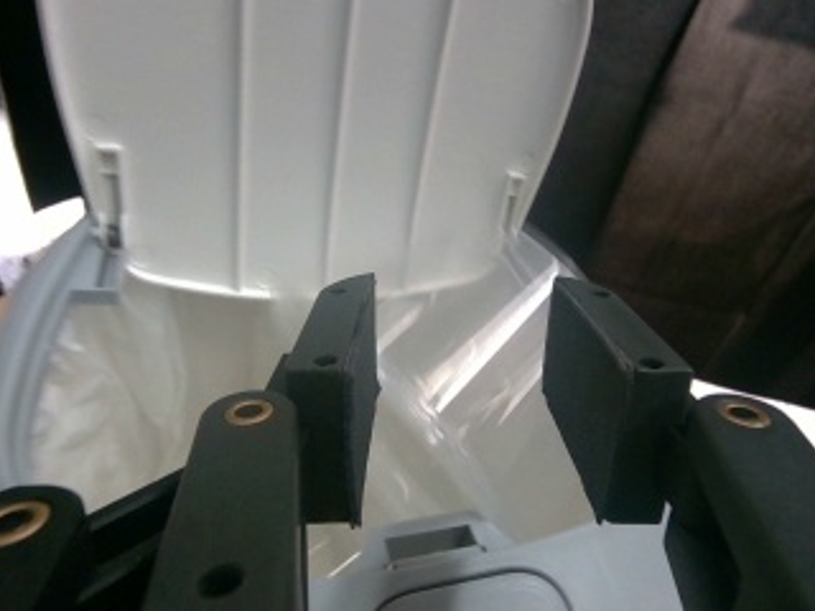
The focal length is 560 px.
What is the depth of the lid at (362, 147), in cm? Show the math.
Real size ~ 16.4 cm
Edges: (72, 147), (551, 147)
Size in the image = 551 - 72 = 479 px
Depth = focal length * real size / size in the image = 560 * 16.4 / 479 = 19.2 cm
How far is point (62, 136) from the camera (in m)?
1.259
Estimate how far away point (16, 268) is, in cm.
138.2
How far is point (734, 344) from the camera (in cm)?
123.7
